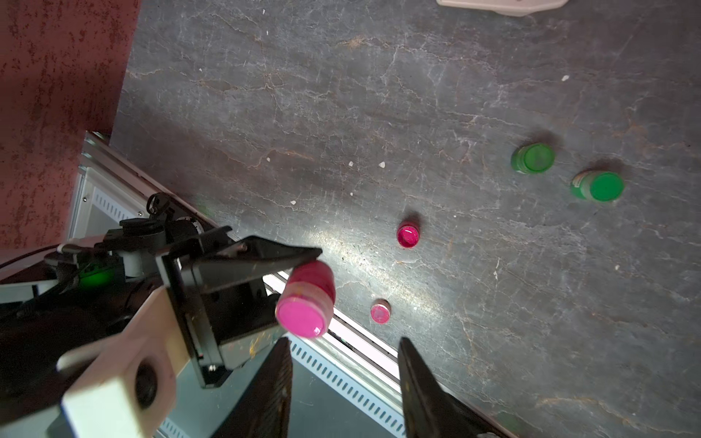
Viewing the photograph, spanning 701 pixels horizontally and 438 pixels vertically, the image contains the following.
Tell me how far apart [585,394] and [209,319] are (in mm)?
495

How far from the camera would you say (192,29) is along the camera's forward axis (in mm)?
417

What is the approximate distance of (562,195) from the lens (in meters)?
0.318

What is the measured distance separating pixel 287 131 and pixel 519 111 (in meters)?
0.330

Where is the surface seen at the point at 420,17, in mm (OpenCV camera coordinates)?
(100, -246, 329)

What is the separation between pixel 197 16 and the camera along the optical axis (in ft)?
1.349

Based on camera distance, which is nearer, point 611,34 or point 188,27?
point 611,34

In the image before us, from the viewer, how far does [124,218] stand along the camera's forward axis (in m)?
0.515

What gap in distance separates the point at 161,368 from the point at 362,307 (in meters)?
0.321

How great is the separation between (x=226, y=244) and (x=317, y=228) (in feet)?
0.699

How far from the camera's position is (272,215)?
42.9 centimetres

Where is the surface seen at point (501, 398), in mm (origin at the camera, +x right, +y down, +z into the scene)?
(238, 264, 376)

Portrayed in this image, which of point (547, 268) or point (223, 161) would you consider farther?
point (223, 161)

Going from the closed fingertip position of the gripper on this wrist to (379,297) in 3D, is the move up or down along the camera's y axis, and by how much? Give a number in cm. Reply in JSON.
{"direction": "down", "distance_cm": 7.6}

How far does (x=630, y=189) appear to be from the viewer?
30.0cm

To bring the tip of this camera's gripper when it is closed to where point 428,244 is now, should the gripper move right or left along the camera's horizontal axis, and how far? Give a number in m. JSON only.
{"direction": "right", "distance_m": 0.123}

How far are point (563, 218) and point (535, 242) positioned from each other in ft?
0.140

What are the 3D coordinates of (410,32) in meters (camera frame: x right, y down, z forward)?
(0.088, -0.231, 0.335)

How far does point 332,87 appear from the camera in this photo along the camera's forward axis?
0.372 metres

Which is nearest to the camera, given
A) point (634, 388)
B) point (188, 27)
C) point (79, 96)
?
point (634, 388)

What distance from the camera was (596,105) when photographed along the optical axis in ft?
0.973

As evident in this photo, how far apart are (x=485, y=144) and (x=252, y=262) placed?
0.324 meters

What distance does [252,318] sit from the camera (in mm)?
188

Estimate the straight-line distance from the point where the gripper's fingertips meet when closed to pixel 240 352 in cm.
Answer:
10.8

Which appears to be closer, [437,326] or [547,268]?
[547,268]

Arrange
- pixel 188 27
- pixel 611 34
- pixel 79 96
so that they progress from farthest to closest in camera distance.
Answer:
pixel 79 96 → pixel 188 27 → pixel 611 34

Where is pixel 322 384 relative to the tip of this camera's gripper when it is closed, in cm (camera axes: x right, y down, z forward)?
(-4.4, 24.0, 35.6)
